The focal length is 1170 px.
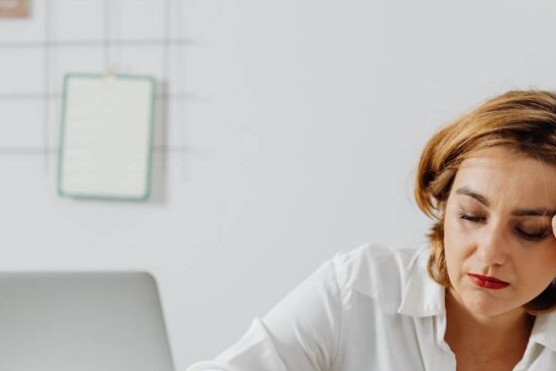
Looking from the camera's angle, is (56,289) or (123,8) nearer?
(56,289)

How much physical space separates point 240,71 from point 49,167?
1.61 feet

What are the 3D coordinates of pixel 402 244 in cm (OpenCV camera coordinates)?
(28, 13, 260)

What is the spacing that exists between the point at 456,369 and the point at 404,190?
1022 mm

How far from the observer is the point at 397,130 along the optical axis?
8.60 feet

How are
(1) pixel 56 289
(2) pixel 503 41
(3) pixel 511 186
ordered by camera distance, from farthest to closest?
(2) pixel 503 41, (3) pixel 511 186, (1) pixel 56 289

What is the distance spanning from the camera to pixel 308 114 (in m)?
2.64

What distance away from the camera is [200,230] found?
264 centimetres

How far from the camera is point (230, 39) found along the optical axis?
266 centimetres

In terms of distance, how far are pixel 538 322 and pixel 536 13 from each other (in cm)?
118

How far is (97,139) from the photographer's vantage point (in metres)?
2.66

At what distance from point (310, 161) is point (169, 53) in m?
0.41

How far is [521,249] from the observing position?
1453 mm

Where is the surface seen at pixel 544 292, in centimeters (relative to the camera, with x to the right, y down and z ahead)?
(37, 15, 161)

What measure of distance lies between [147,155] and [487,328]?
1.21 metres

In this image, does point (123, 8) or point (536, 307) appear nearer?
point (536, 307)

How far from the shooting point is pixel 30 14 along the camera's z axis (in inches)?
106

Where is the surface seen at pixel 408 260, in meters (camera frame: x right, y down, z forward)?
(0.19, 0.11, 1.68)

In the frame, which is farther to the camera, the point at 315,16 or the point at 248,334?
the point at 315,16

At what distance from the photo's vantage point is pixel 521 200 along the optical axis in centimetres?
145

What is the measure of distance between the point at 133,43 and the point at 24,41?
10.1 inches

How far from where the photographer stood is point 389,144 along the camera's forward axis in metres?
2.62

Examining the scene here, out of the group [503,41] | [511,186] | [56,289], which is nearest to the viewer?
[56,289]
